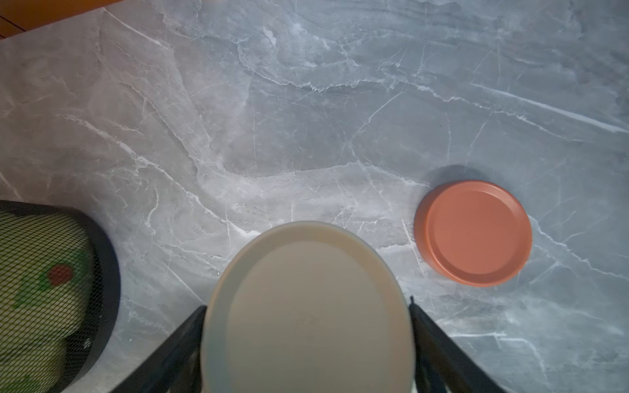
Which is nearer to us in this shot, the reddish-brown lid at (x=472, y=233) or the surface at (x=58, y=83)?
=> The reddish-brown lid at (x=472, y=233).
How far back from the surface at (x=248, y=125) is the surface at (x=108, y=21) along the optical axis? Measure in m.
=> Roughly 0.042 m.
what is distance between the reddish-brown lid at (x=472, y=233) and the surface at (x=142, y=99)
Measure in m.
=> Roughly 0.364 m.
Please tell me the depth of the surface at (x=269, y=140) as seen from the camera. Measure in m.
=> Roughly 0.232 m.
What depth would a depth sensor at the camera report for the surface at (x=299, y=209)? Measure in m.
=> Roughly 0.220 m.
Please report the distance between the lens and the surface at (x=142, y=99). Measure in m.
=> Roughly 0.259 m.
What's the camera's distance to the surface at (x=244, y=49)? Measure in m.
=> Roughly 0.248 m.
